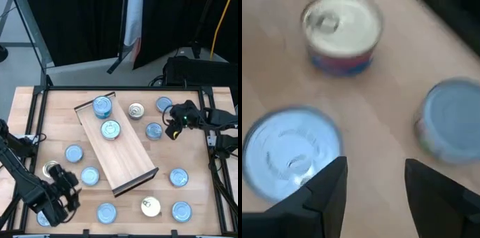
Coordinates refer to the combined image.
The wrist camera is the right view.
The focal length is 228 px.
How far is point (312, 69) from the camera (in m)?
0.255
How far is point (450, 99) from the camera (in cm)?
21.7
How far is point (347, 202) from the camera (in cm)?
20.7
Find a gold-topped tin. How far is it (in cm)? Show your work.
Location: (341, 35)
Opposite edges: (305, 38), (379, 38)
Size in the image = 379 - 305 = 74 px
Physical size ~ 7.3 cm
Depth = focal length * physical size / size in the image = 228 * 7.3 / 74 = 22.5 cm
